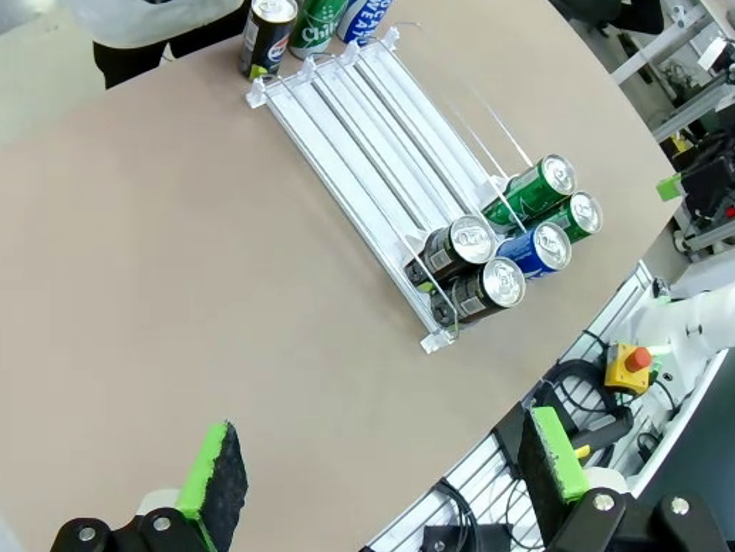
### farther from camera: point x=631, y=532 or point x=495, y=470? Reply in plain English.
Probably point x=495, y=470.

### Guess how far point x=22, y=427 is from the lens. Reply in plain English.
It's about 16.2 in away.

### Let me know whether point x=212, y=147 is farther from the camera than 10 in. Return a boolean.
True

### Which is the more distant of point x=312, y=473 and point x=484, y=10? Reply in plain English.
My answer is point x=484, y=10.

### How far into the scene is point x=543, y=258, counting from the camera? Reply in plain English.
Somewhere near 20.1 in.

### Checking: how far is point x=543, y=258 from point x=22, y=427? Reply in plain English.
Approximately 21.9 in.

